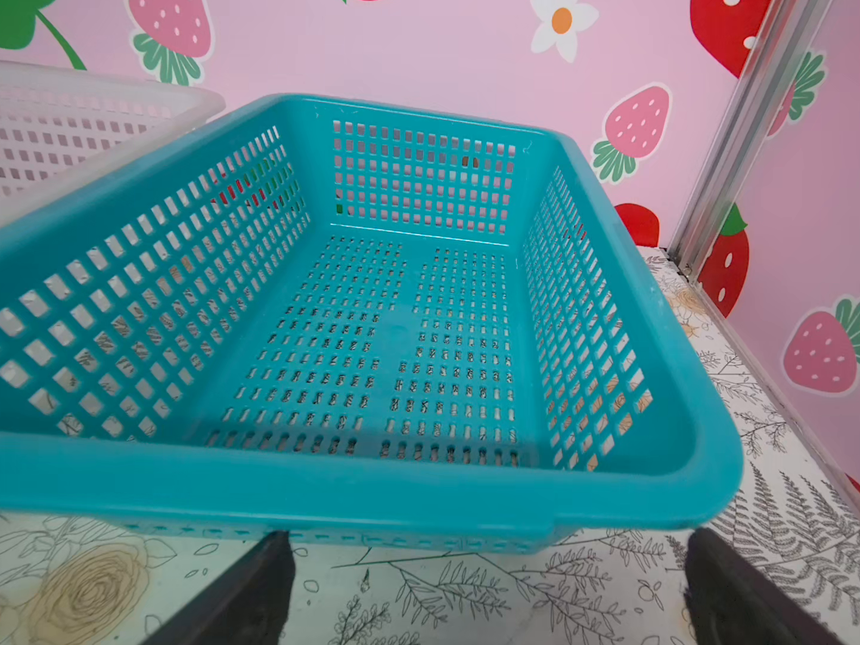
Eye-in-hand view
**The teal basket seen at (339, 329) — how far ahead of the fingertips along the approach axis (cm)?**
19.3 centimeters

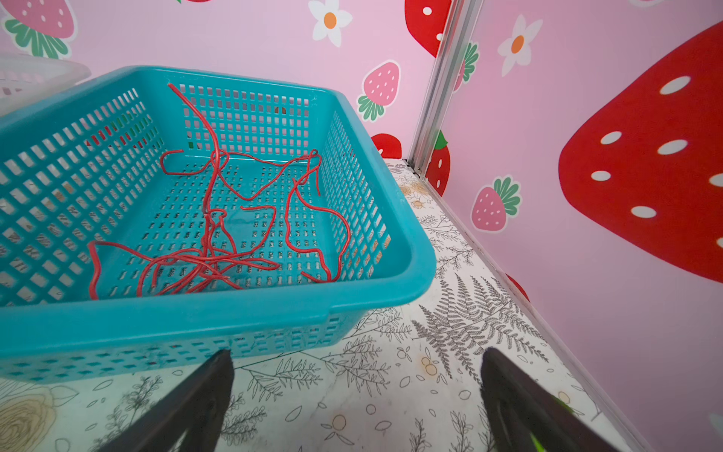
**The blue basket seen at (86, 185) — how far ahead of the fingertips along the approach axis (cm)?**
13.4 centimeters

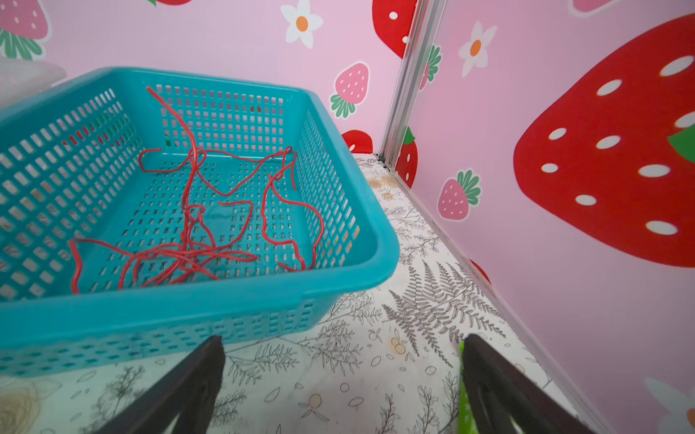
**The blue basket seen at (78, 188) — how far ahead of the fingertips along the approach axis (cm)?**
13.9 centimeters

